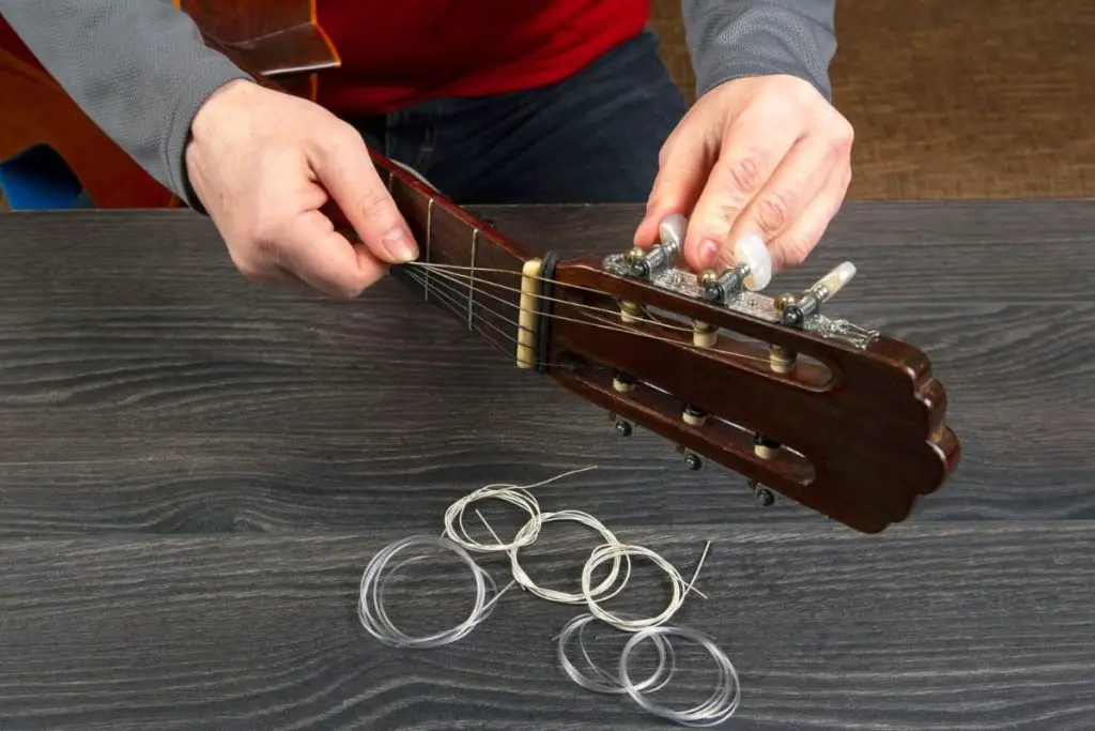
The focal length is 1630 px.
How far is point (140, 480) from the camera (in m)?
0.891
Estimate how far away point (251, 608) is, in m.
0.835
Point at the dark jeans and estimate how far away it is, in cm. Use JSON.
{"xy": [543, 134], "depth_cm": 111.5}
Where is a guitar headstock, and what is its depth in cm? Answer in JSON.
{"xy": [754, 377], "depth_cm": 70.7}
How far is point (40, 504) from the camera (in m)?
0.880
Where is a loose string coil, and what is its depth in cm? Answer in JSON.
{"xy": [507, 497], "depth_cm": 88.5}
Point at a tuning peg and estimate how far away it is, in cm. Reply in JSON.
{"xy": [817, 294], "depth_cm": 67.9}
